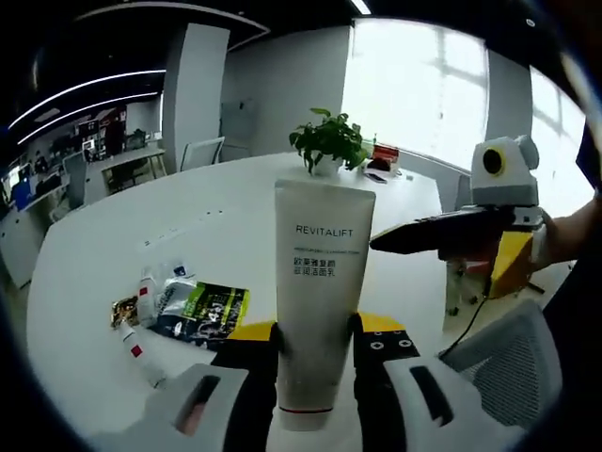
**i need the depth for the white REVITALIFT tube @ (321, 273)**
9.8 cm

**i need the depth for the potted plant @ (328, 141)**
83.5 cm

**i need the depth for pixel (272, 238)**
45.1 cm

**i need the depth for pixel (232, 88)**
284.0 cm

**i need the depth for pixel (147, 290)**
22.4 cm

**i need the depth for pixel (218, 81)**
215.6 cm

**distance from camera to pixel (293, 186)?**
9.7 cm

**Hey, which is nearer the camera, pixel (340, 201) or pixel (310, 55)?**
Pixel (340, 201)

